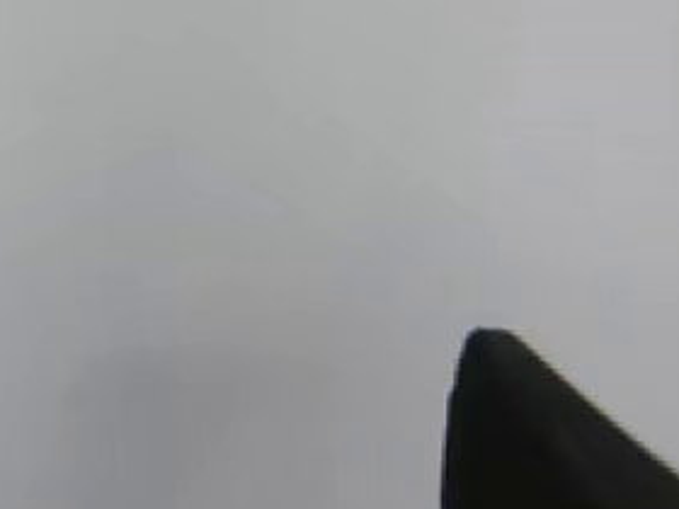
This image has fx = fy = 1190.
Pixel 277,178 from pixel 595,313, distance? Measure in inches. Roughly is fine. The distance from pixel 277,178 to pixel 595,313 is 4 in.
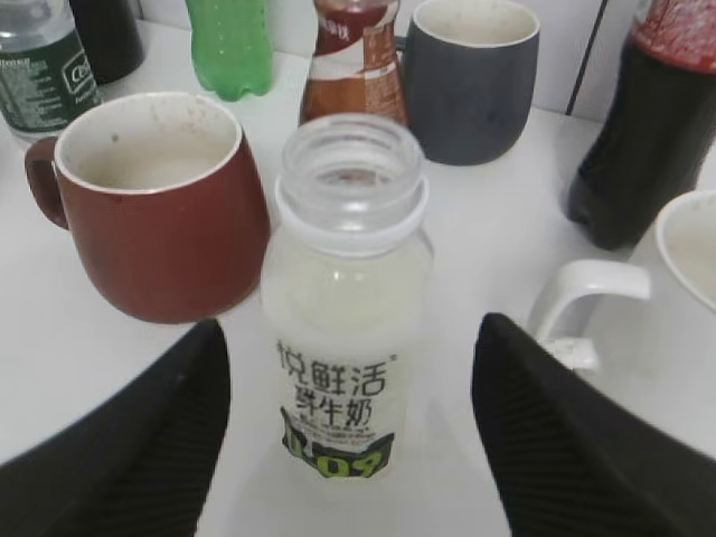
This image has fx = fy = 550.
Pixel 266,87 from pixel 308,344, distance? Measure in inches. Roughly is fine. The distance from pixel 266,87 to pixel 308,344 is 13 in.
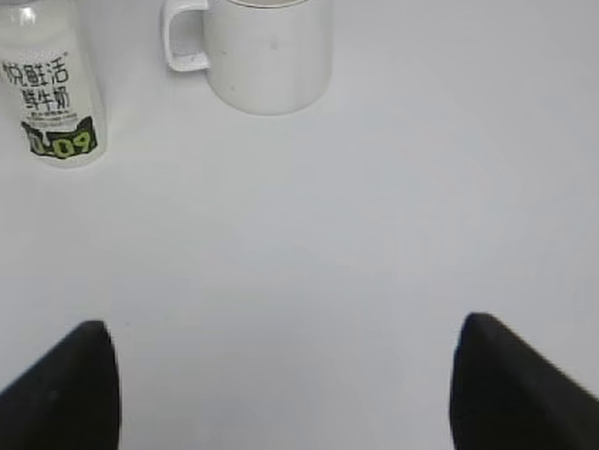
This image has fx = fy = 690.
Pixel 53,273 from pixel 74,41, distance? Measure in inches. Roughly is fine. The distance from pixel 53,273 to pixel 74,41 is 5 in.
